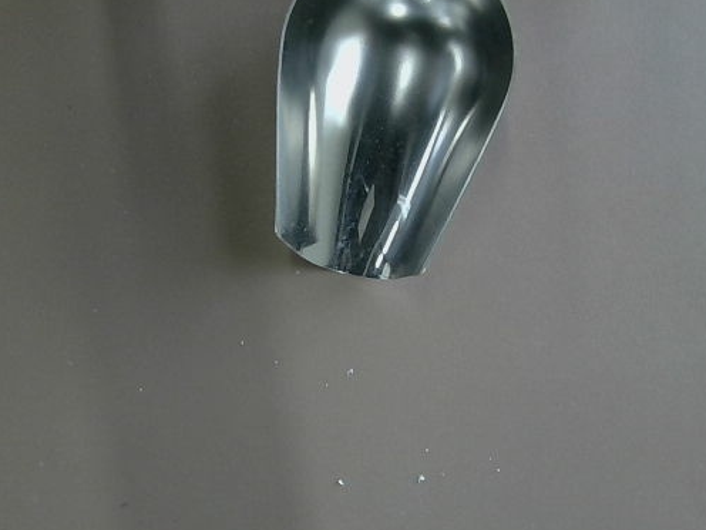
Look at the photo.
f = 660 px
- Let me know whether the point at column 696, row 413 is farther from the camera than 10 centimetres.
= yes
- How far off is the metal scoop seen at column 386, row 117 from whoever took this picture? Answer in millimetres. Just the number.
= 283
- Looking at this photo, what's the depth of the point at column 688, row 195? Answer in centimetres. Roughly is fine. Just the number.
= 30
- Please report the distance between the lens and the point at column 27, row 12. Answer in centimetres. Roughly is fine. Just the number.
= 31
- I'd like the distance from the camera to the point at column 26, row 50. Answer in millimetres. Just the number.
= 311
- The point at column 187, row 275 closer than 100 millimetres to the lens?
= no
